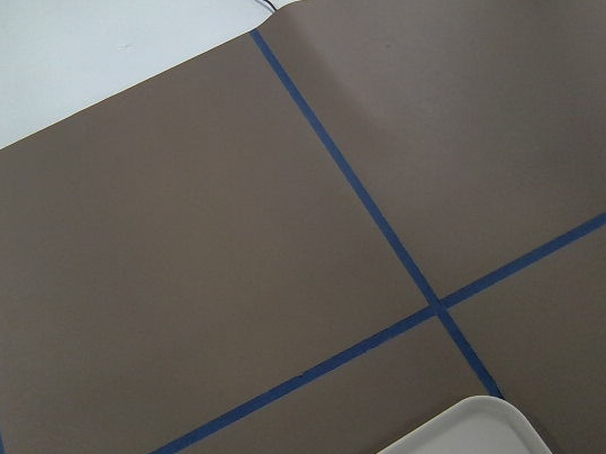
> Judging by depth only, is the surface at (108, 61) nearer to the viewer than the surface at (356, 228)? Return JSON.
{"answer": false}
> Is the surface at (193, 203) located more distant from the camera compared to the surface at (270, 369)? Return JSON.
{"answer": true}
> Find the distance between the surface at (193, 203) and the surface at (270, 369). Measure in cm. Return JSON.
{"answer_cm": 19.0}
